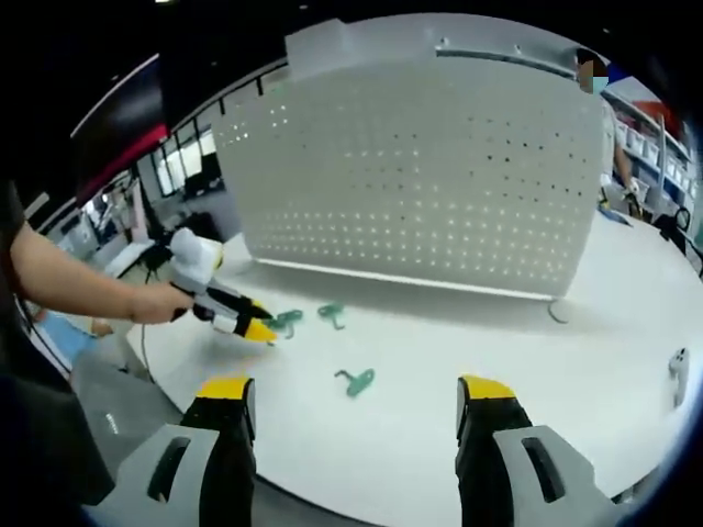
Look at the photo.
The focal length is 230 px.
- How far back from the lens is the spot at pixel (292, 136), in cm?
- Roughly 33.2 cm from the viewpoint.
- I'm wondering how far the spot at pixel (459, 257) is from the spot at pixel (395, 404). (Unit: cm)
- 24.5 cm
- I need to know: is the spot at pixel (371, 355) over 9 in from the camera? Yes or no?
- Yes
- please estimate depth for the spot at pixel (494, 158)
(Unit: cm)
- Roughly 24.3 cm from the viewpoint.
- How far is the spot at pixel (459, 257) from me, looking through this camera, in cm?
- I'd say 35.2 cm.
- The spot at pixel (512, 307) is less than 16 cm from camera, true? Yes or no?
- No
